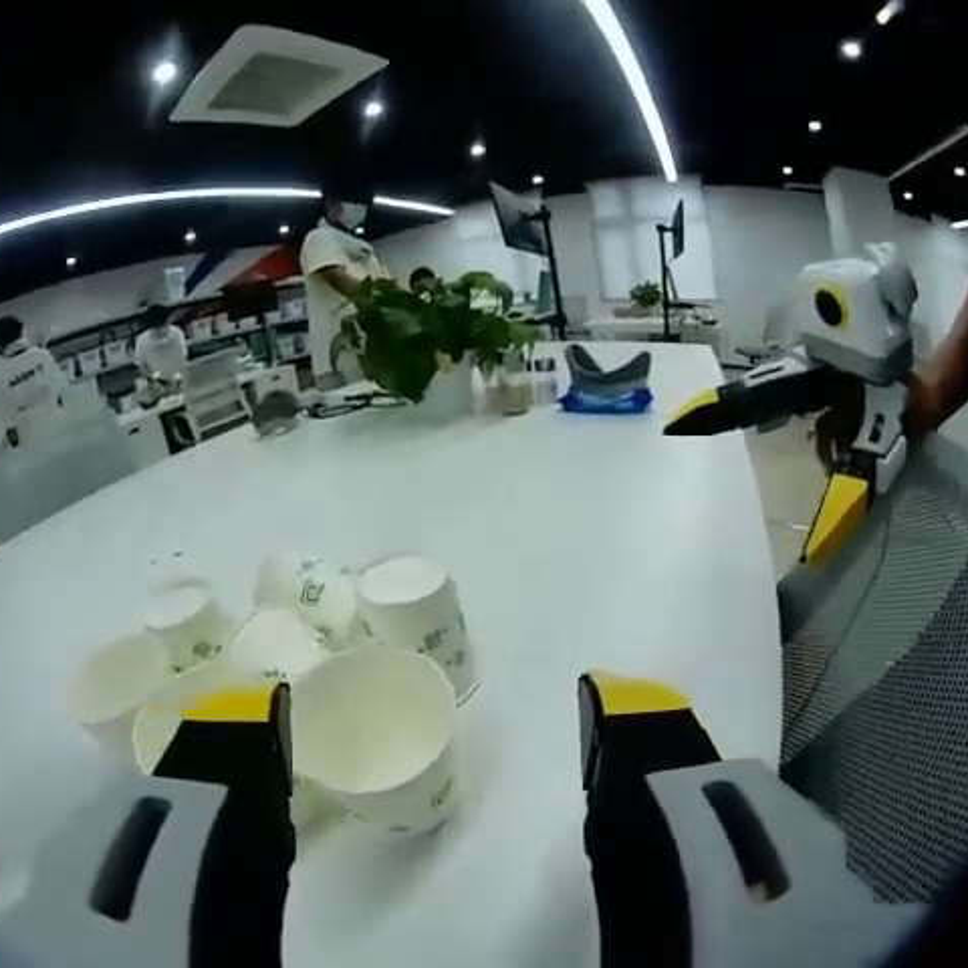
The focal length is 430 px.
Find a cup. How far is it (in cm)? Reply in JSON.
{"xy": [410, 610], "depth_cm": 20.9}
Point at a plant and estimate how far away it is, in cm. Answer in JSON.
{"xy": [410, 333], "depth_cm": 69.9}
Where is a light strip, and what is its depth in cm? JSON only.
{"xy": [200, 192], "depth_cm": 282.0}
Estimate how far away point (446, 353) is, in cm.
78.3
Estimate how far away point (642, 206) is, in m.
4.137
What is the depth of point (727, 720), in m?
0.173
